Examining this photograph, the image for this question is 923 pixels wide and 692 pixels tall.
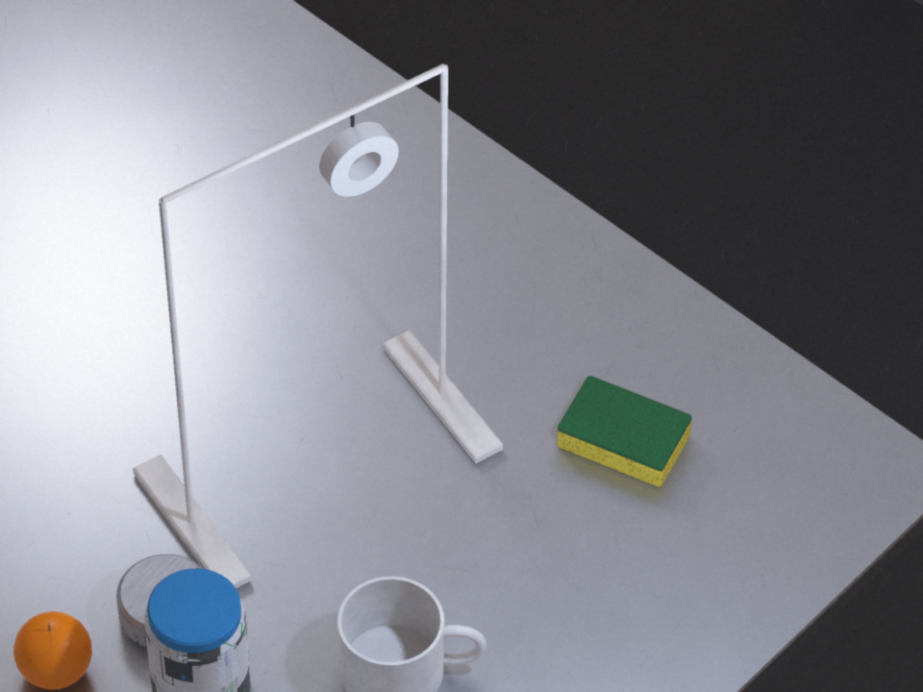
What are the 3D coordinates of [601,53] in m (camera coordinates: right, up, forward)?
(0.178, 0.373, 4.520)

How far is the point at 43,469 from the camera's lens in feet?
10.675

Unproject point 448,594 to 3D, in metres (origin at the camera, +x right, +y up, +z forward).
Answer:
(-0.012, -0.222, 3.172)

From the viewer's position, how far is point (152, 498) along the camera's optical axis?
3229 mm

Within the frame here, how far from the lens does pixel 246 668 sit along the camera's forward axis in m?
3.064

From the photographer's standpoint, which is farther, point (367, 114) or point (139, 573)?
point (367, 114)

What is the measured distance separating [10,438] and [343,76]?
1.784ft

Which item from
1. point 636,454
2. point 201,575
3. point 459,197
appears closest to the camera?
point 201,575

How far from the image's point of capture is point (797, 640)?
3.154m

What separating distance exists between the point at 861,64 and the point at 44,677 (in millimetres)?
1803

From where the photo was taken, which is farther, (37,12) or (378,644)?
(37,12)

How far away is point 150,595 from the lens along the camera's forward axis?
301.4cm

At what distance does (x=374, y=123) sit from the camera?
294.3 cm

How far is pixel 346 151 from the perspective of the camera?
2.921m

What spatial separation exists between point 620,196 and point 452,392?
1.117 metres

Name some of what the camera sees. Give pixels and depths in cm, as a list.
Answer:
- sponge (624, 431): 324.8 cm
- mug (397, 638): 313.8 cm

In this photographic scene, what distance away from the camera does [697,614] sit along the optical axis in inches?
124.45

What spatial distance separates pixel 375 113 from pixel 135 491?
1.673ft
